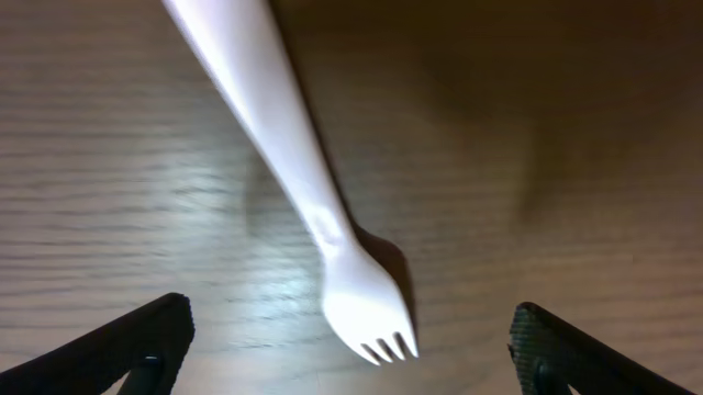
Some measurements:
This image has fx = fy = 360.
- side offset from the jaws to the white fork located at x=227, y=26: 0.031 m to the left
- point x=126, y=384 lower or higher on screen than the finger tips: lower
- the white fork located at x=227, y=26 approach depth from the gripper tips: 0.029 m
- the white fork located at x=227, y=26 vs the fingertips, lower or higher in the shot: higher
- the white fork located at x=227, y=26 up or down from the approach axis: up
